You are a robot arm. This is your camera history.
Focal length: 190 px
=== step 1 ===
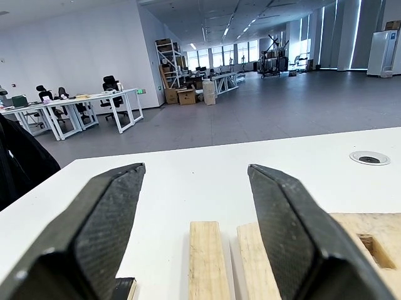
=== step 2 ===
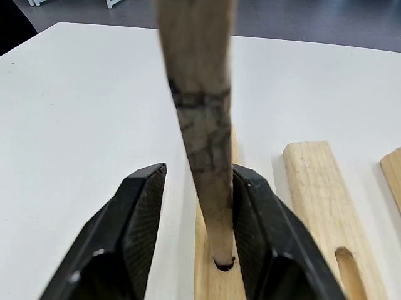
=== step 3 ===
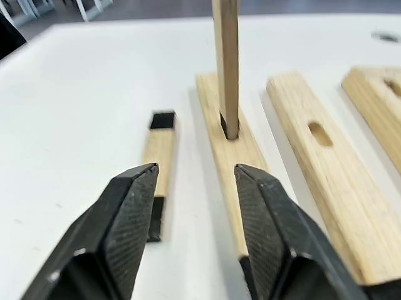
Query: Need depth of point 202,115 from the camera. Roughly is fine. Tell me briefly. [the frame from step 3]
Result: 211 mm, roughly.
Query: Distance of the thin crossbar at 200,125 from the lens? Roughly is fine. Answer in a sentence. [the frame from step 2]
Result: The camera is 51 mm from the thin crossbar at 200,125.
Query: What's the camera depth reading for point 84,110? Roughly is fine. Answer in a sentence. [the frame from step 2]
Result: It's about 227 mm away.
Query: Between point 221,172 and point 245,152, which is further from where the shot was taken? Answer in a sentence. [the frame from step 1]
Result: Point 245,152 sits farther back.
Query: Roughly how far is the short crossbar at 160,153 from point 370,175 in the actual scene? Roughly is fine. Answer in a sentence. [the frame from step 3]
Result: It's about 157 mm.
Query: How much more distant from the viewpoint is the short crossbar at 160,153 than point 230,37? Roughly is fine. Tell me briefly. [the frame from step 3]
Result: by 46 mm
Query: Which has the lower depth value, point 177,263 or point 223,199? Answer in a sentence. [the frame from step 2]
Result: It's point 223,199.
